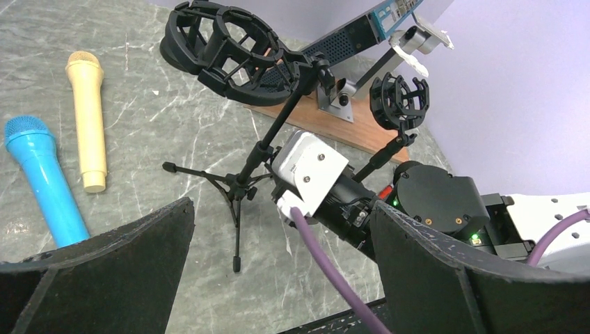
| camera range to the tripod at pixel 240,181 | 42.9 cm |
| camera range to the blue microphone at pixel 29,139 | 36.7 cm |
| the blue microphone at pixel 29,139 L/R | Left |
